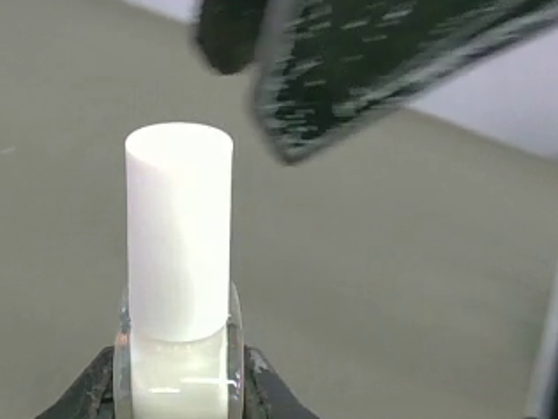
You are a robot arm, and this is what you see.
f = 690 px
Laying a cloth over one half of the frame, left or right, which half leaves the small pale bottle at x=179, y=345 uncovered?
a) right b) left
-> a) right
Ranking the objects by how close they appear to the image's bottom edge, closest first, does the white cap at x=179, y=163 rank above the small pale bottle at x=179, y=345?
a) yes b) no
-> b) no
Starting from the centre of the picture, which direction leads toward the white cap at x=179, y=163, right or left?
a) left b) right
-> a) left
